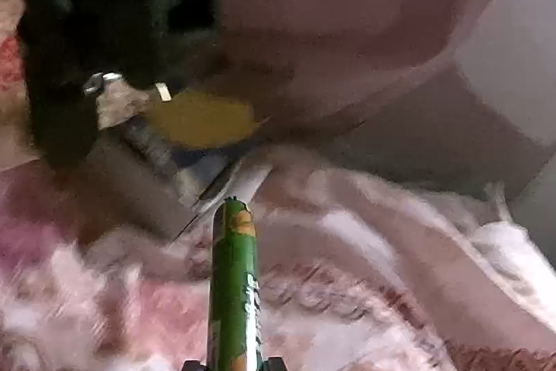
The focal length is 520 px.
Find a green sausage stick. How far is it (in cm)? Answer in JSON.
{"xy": [233, 325], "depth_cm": 13.6}
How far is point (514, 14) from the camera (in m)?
0.675
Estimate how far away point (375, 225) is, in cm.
43.7
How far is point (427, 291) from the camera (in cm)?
40.6
